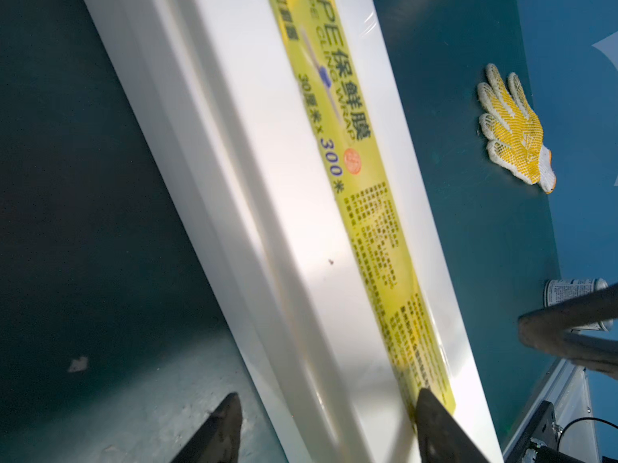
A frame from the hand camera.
if the hand moves 30 inches straight ahead, does it still fall short of the yellow-white glove
Answer in JSON.
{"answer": false}

The yellow-white glove sideways from the fingers: how far? Answer in inches. Answer in JSON. Count right as positive.
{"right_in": 9.7}

